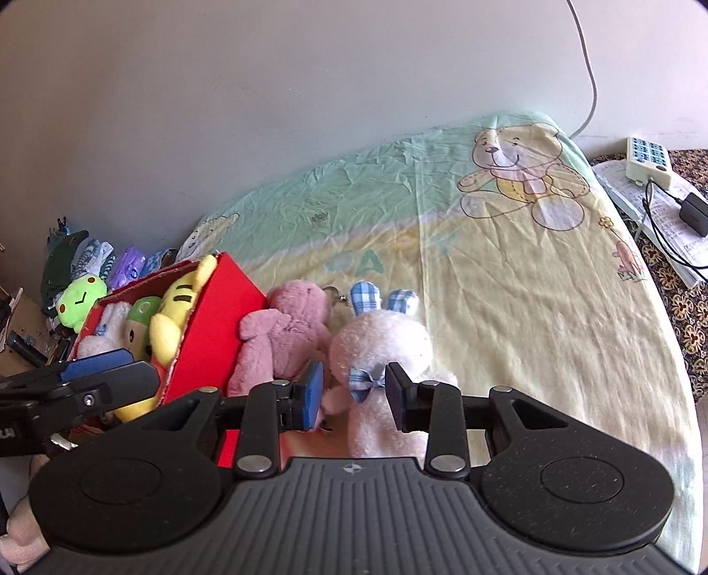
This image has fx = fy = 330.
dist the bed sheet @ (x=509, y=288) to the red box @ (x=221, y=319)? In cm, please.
26.8 cm
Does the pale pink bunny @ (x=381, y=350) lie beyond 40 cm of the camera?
No
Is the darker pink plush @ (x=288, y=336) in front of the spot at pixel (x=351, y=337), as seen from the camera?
No
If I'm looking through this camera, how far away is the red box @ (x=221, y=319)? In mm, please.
275 mm
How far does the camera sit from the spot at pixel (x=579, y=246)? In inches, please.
11.1 in
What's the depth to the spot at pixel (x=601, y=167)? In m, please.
0.454 m
